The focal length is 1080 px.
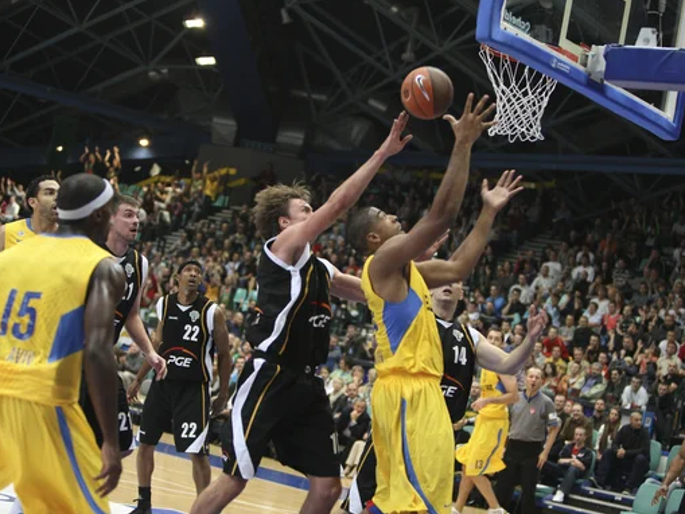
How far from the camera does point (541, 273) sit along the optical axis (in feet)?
68.9

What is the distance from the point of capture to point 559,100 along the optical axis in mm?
23452

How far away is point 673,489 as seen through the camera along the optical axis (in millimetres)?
12389

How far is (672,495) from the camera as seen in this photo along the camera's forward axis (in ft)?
40.1

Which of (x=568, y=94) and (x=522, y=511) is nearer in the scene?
(x=522, y=511)

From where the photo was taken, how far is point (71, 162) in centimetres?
3527

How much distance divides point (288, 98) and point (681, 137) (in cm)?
1084

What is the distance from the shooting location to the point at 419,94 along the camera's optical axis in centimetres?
646

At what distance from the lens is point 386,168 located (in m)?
30.0

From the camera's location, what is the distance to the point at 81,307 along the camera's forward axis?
4433 mm

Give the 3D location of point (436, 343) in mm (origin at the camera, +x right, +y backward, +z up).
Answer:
(513, -5884, -473)

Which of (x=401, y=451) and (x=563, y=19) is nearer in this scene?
(x=401, y=451)

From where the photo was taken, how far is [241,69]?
25930mm

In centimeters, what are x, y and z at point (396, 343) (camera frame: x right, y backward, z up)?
(29, -581, -47)

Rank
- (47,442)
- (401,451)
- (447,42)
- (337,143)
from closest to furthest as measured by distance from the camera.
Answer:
(47,442) → (401,451) → (447,42) → (337,143)

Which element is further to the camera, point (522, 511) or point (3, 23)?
point (3, 23)

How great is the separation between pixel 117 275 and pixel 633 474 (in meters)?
10.0

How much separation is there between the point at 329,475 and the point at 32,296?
94.6 inches

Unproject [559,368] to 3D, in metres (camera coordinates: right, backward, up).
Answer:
(3.25, -16.24, -1.67)

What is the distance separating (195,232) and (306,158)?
3.74 metres

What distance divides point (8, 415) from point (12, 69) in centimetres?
2982

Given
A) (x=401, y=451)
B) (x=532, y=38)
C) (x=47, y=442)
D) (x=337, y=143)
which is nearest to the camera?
(x=47, y=442)

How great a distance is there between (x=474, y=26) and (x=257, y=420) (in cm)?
1831
